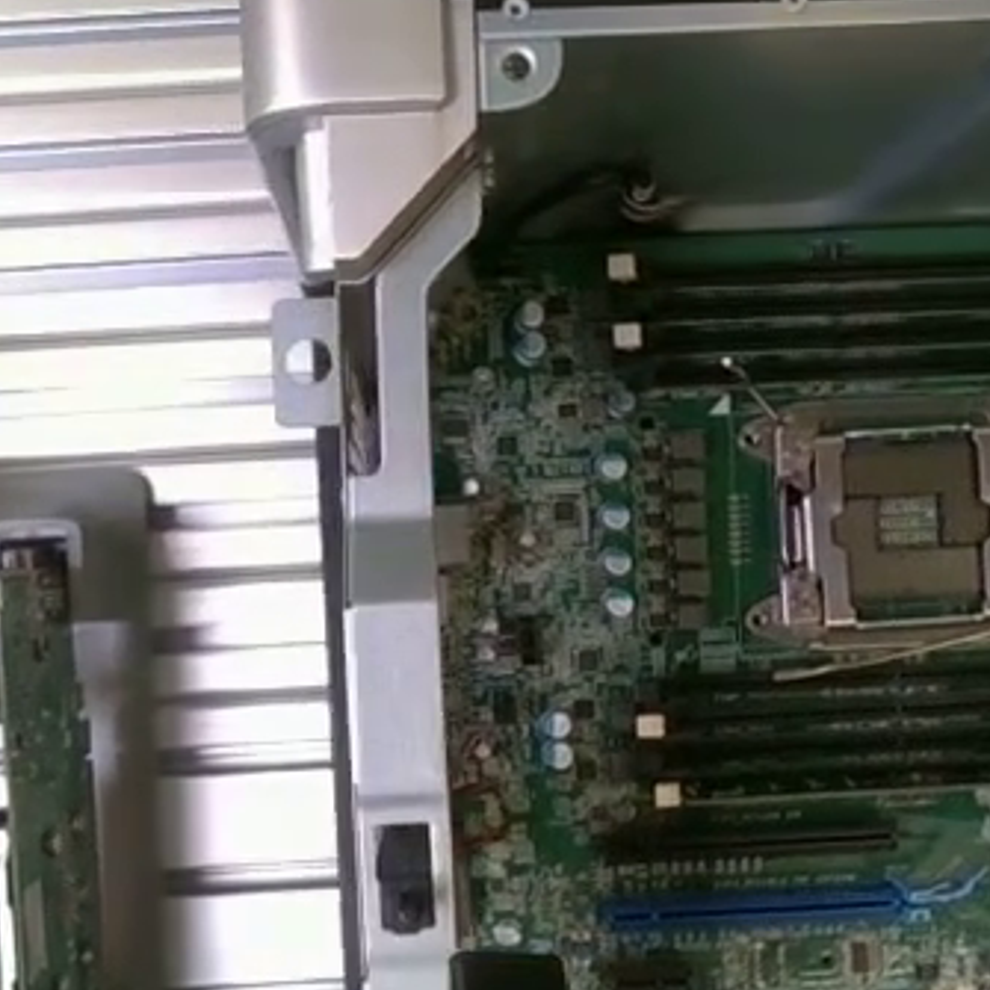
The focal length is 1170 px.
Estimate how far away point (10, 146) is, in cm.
37.6
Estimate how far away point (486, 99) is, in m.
0.209
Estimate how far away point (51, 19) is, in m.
0.375
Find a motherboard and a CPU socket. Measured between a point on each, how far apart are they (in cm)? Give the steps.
Motherboard: pixel (905, 595), depth ≈ 35.5 cm
CPU socket: pixel (911, 500), depth ≈ 35.6 cm
Gap across the image ≈ 2.9 cm
Depth gap = 35.6 − 35.5 = 0.1 cm
Straight-line distance = √(gap across the image² + depth gap²) = √(2.9² + 0.1²) = 2.9 cm
